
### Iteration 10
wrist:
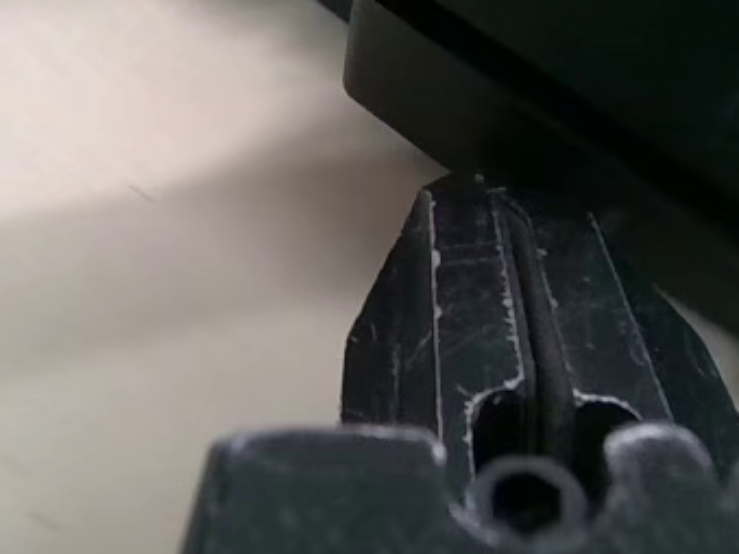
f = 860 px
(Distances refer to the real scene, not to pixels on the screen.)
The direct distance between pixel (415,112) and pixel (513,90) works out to 2.2 cm.
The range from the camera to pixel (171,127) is 10.8 cm.
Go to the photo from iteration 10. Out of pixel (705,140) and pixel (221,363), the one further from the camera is pixel (221,363).

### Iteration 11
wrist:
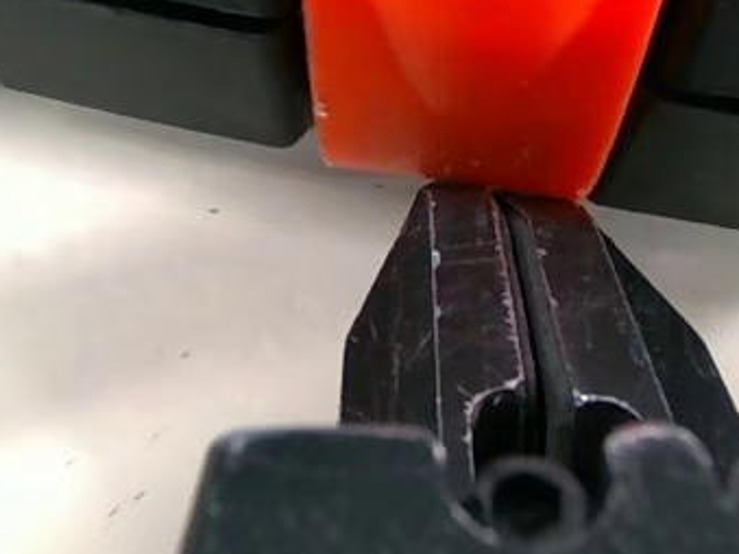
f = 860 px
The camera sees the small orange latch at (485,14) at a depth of 6.3 cm.
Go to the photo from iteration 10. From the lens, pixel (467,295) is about 6.8 cm away.
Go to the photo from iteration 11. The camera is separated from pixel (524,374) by 6.3 cm.
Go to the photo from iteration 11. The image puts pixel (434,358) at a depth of 6.5 cm.
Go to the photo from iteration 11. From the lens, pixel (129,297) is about 10.1 cm away.
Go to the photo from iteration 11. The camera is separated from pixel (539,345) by 6.7 cm.
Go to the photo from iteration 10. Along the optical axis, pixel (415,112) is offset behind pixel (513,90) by 2.0 cm.
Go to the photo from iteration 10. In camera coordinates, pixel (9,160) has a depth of 10.3 cm.
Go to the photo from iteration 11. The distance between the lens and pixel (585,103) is 7.0 cm.
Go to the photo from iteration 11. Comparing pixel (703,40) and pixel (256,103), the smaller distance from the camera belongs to pixel (703,40).
